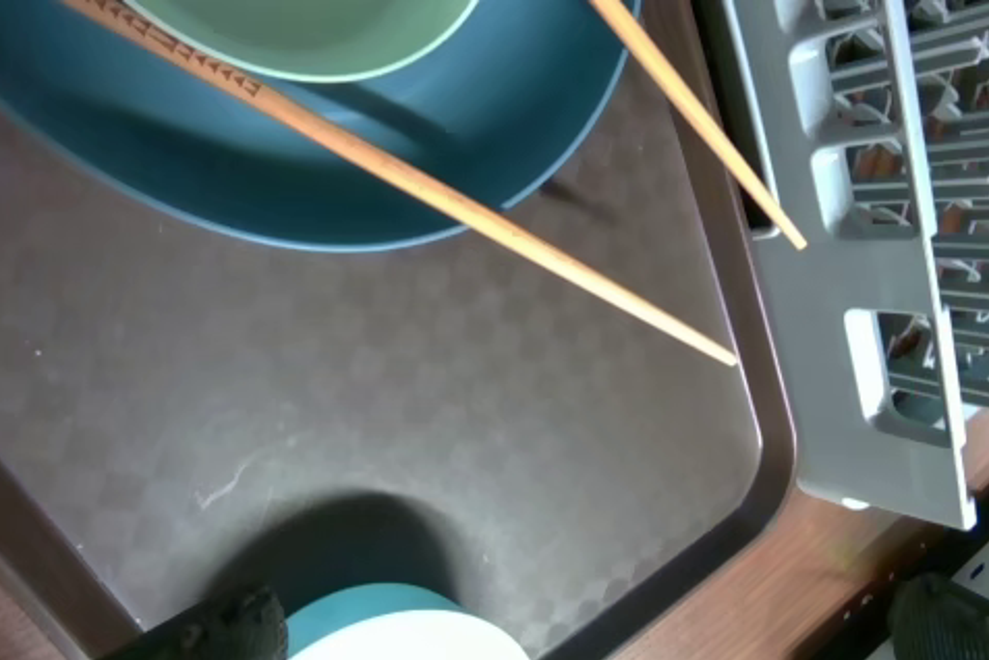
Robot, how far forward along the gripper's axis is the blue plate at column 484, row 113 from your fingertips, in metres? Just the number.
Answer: 0.182
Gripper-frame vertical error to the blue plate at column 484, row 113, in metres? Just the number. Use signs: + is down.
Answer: -0.051
